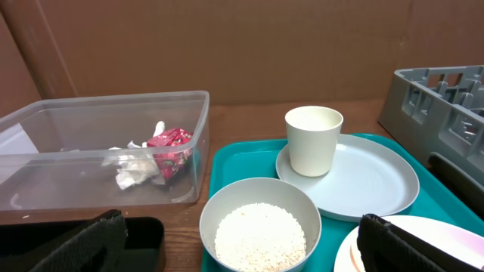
1. Which side would I find the white cup near (313, 121) on relative to my fingers, left or right? Tell me briefly.
Right.
2. If we only count the gripper's forward direction, how far is the small grey bowl near (255, 190) from the fingertips? A rough figure will do. Answer in a sentence.
That'd be 170 mm.
3. The distance from the gripper fingertips to the teal serving tray near (244, 161) is what? A rough figure will do. Answer in a sentence.
I'd put it at 311 mm.
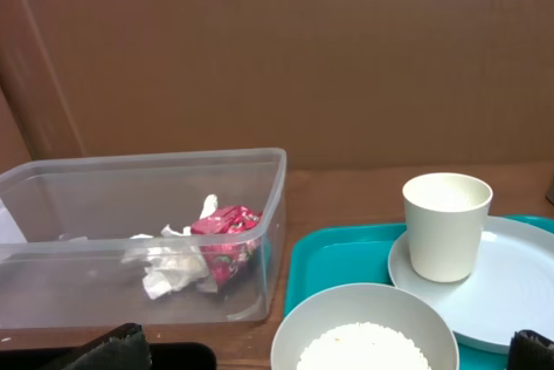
4. Which side would I find the teal serving tray near (340, 255) on relative to my fingers, left or right? Tell me briefly.
Right.
5. If we only count the gripper's forward direction, how far is the small grey bowl near (364, 302) from the fingertips? A rough figure will do. Answer in a sentence.
That'd be 167 mm.
6. The distance from the gripper fingertips to the white cup near (447, 197) is what? A rough figure will do. Answer in a sentence.
I'd put it at 293 mm.
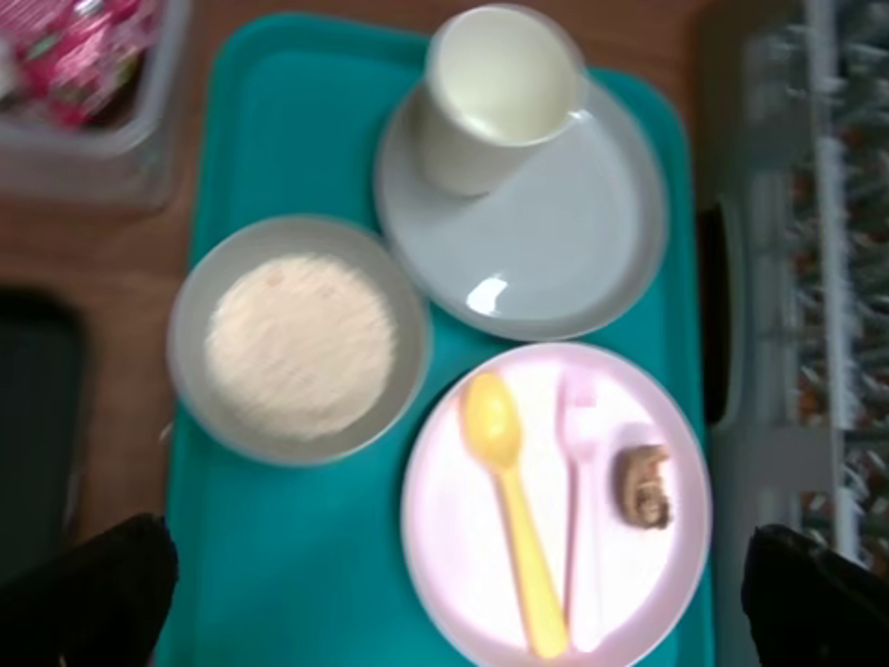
7. Which side would I find the white cup near (506, 82) on relative to my fingers, left or right? Tell me briefly.
Right.
8. If we only count the gripper's forward direction, how far is the white cup near (506, 82) from the fingertips? A rough figure will do. Answer in a sentence.
That'd be 261 mm.
9. The distance from the gripper fingertips to the teal serving tray near (297, 599) is what? A rough figure will do. Answer in a sentence.
I'd put it at 253 mm.
